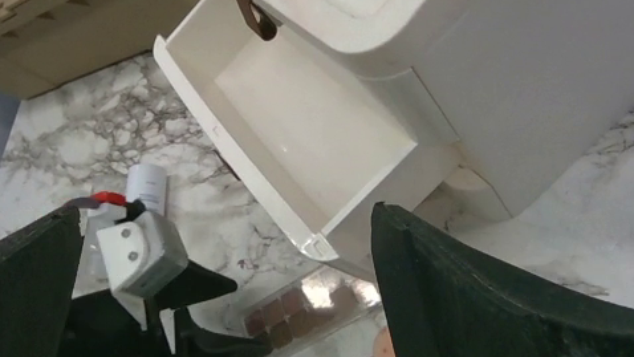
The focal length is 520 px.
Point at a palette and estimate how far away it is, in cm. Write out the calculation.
Location: (317, 311)
Endpoints: (297, 281), (323, 336)
Span in the image = √((323 − 297)² + (336 − 281)²) = 61 px
Physical span ≈ 5.1 cm
Distance = focal length × physical span ÷ span in the image = 520 × 5.1 ÷ 61 = 43.5 cm
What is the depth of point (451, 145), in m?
0.301
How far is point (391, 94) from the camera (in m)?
0.231
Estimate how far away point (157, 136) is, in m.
0.646
